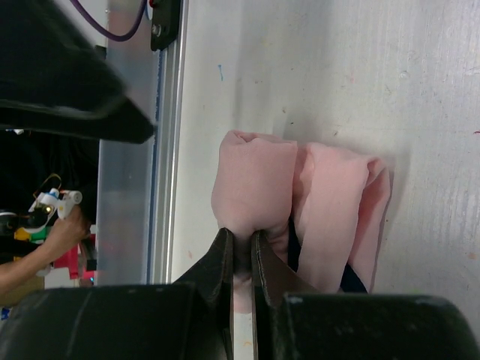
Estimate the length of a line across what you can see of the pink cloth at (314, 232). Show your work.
Actual size ≈ 7.3 cm
Opposite edges: (215, 216), (377, 243)
Size in the image = sqrt((377 - 215)^2 + (243 - 216)^2) = 164 px
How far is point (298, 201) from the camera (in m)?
0.131
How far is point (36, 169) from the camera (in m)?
0.925
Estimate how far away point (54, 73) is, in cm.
7.5
